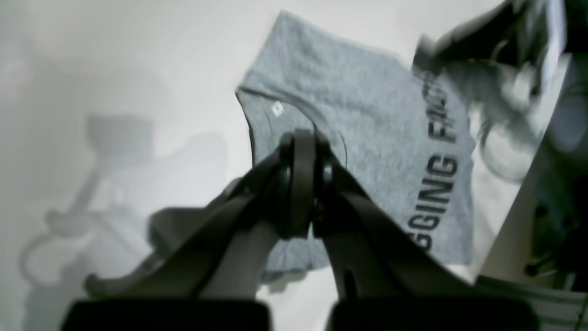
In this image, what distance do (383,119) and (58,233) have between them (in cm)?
32.7

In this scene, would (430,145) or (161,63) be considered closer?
(161,63)

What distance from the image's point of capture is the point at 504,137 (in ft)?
1.288

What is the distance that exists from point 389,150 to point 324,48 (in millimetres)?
143

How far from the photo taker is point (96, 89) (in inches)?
8.10

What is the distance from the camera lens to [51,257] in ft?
0.599

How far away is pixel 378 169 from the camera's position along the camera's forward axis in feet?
0.980

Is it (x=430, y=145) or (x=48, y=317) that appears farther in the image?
(x=430, y=145)

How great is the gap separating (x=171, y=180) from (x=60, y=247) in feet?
0.296

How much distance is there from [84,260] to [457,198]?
1.327 ft

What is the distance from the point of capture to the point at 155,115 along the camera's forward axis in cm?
22.2

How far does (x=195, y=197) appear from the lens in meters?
0.224

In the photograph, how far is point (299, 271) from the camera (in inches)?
9.96

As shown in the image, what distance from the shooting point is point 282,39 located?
0.864 feet

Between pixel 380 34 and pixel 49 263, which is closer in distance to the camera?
pixel 49 263

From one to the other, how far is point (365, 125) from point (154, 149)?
223mm

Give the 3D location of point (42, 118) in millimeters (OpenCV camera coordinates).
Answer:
(-198, -38, 189)

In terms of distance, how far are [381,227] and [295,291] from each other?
8.35 inches

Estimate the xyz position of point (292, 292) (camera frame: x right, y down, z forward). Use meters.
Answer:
(-0.006, 0.124, 0.249)

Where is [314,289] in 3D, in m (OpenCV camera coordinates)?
(0.016, 0.125, 0.256)

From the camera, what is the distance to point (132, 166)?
0.210 meters
